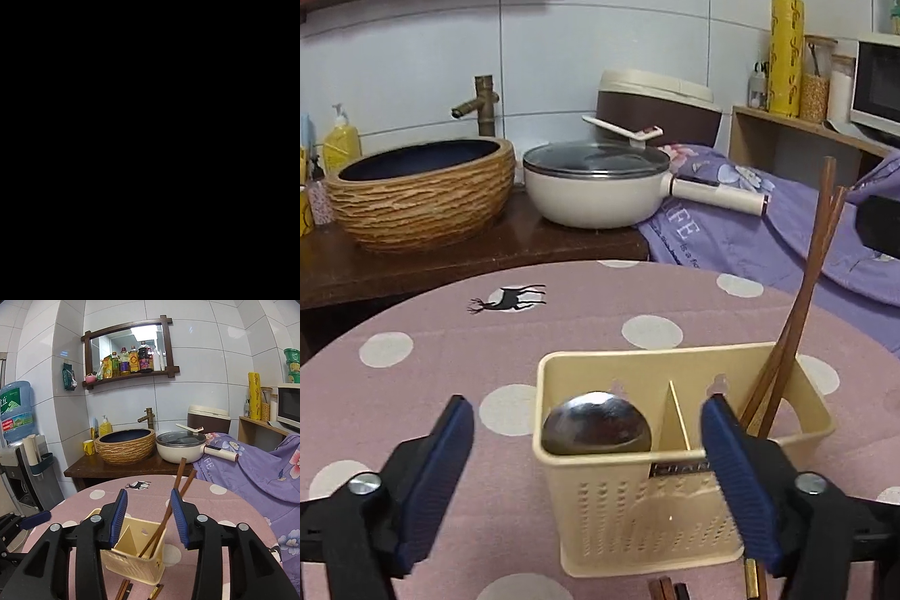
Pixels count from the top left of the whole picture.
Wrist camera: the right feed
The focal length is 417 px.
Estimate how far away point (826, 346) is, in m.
0.452
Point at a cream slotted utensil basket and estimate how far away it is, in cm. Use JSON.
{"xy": [654, 522], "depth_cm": 19.5}
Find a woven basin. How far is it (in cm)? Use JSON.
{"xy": [424, 201], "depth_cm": 61.9}
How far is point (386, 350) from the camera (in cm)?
45.7
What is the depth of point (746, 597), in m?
0.215
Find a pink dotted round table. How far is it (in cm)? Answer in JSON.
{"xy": [424, 397], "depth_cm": 39.4}
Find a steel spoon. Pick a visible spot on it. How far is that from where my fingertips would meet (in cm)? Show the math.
Where the fingertips would meet: at (584, 399), depth ≈ 13.1 cm
Steel spoon: at (596, 433), depth ≈ 16.5 cm
Forward = object depth − fingertip depth = 16.5 − 13.1 = 3.4 cm
Right of the fingertips ≈ 0.5 cm
Down from the fingertips ≈ 2.4 cm
Total distance = √(forward² + right² + down²) = √(3.4² + 0.5² + 2.4²) = 4.2 cm
